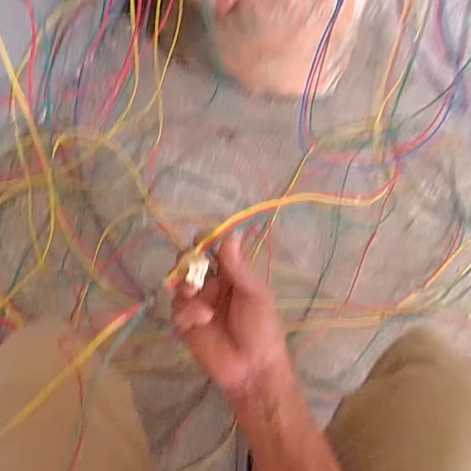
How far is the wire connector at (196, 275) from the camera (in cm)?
31.8
